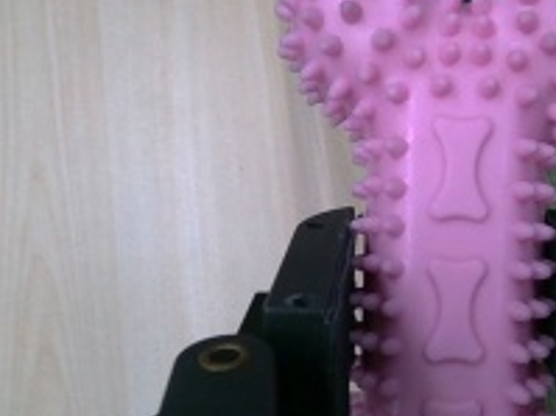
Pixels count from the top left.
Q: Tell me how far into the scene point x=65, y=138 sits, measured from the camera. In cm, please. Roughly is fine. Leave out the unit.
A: 32
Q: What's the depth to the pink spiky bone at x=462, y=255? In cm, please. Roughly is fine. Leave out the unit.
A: 8
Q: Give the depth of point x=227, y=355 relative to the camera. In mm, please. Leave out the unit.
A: 69
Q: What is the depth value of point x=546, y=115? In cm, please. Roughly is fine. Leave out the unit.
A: 8
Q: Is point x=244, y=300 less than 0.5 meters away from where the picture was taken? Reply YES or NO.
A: YES.
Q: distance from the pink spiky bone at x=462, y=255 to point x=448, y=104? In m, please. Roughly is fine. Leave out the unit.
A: 0.02
